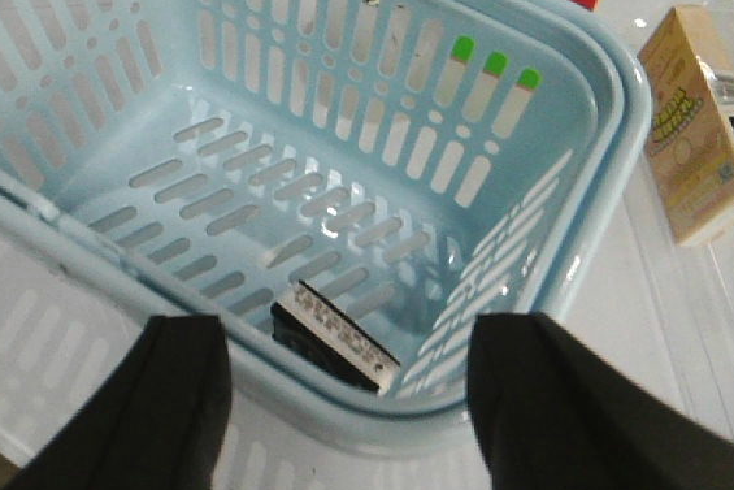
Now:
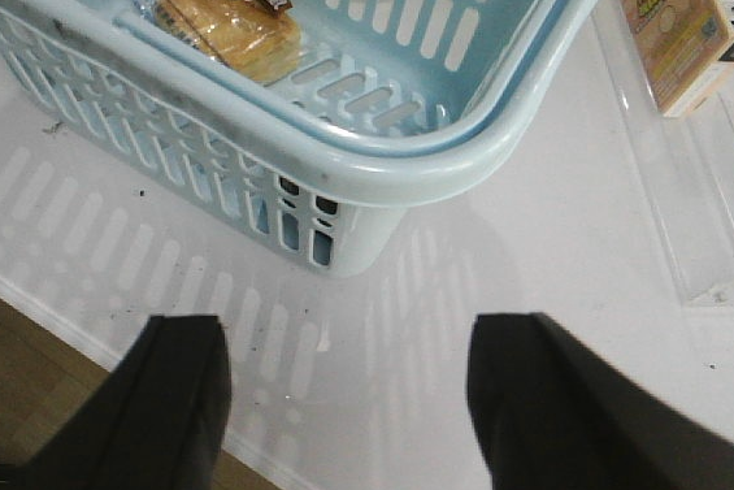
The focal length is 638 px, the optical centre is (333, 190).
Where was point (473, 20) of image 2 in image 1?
[484, 167]
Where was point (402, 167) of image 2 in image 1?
[409, 440]
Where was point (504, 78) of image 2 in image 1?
hidden
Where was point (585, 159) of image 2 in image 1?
[599, 295]
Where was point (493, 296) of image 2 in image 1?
hidden
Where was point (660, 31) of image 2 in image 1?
[676, 162]
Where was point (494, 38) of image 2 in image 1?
[505, 189]
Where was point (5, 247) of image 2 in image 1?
[11, 401]
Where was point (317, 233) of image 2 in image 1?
hidden
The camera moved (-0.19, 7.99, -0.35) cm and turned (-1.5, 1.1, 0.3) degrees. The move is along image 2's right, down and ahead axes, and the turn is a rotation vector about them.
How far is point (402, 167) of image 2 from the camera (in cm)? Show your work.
In image 1: (409, 440)
Lens distortion: small
Corrected for the turn = (409, 440) rotated by (1.5, -1.1, -0.3) degrees = (397, 420)
Shift in y = 420 - 167 = 253 px
Pixels from centre = 420 - 190 = 230 px
Depth = (focal length · move down - pixels from centre · move ahead) / shift = (638 · 7.99 - 230 · (-0.35)) / 253 = (5097.62 - (-80.5)) / 253 = 5178.12 / 253 = 20.5 cm
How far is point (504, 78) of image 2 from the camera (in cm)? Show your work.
In image 1: hidden, so can't triangulate
Depth by eye ≈ 23.1 cm
